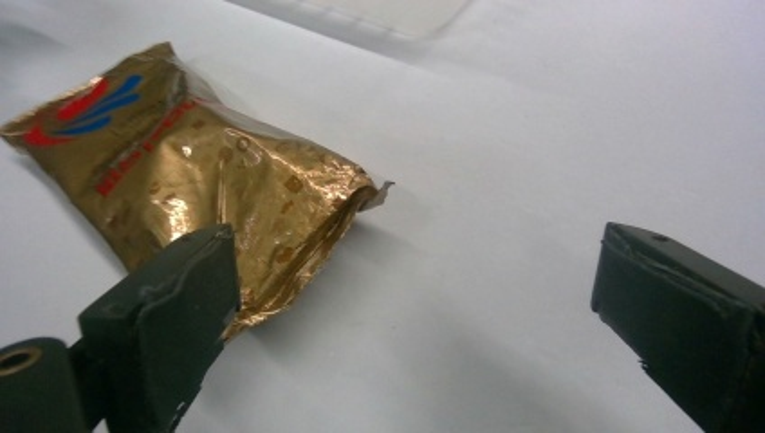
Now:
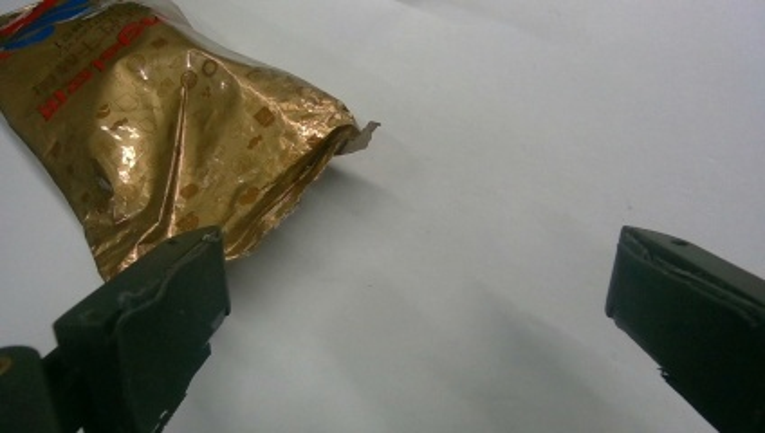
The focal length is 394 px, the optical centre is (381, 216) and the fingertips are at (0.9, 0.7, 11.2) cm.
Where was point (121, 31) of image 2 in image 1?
[164, 115]
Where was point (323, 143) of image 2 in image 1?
[346, 203]
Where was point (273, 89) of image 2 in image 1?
[299, 159]
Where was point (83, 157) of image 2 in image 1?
[139, 229]
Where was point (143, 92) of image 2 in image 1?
[187, 169]
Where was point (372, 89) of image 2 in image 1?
[383, 145]
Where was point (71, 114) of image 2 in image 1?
[125, 191]
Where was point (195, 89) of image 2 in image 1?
[232, 163]
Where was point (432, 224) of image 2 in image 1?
[446, 268]
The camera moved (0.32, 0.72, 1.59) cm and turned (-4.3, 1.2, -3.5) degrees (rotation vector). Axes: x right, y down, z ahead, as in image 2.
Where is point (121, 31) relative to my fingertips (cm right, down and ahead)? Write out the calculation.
In image 1: (164, 115)
Lens distortion: small
Without the rotation = (164, 115) rotated by (4.3, -1.2, 3.5) degrees = (155, 67)
Disparity in y = 67 - 31 = 36 px
Pixels from centre = 67 - 216 = -149 px
Depth = (focal length · move down - pixels from centre · move ahead) / disparity = (394 · 0.72 - (-149) · 1.59) / 36 = (283.68 - (-236.91)) / 36 = 520.59 / 36 = 14.5 cm
Right of the camera ≈ -9.7 cm
Down from the camera ≈ -6.9 cm
Offset = (right, down, depth) - fingertips = (-9.7, -6.9, 14.5) - (0.9, 0.7, 11.2) = (-10.6, -7.6, 3.3) cm
Between the fingers? no
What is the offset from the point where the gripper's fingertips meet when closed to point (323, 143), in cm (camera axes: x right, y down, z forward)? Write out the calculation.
In image 1: (346, 203)
Lens distortion: small
Without the rotation = (346, 203) rotated by (4.3, -1.2, 3.5) degrees = (339, 171)
Disparity in y = 171 - 143 = 28 px
Pixels from centre = 171 - 216 = -45 px
Depth = (focal length · move down - pixels from centre · move ahead) / disparity = (394 · 0.72 - (-45) · 1.59) / 28 = (283.68 - (-71.55)) / 28 = 355.23 / 28 = 12.7 cm
Right of the camera = (x - centre x) · depth / focal length = (323 - 381) · 12.7 / 394 = -1.9 cm
Down from the camera = (y - centre y) · depth / focal length = (143 - 216) · 12.7 / 394 = -2.4 cm
Offset = (right, down, depth) - fingertips = (-1.9, -2.4, 12.7) - (0.9, 0.7, 11.2) = (-2.8, -3.1, 1.5) cm
Between the fingers? no
